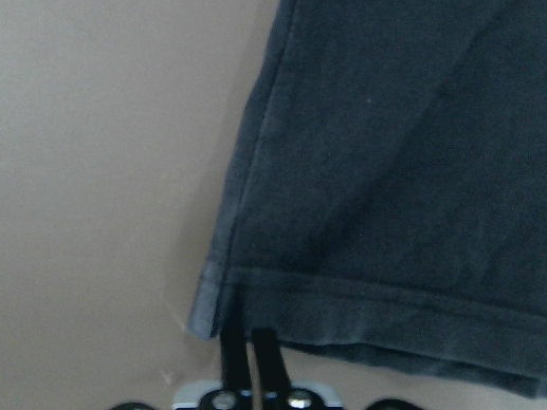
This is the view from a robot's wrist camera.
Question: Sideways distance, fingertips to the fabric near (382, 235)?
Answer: Maybe 0.044 m to the right.

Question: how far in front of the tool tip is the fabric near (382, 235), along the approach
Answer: Approx. 0.008 m.

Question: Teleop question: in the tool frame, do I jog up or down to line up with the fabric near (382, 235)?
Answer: Go up.

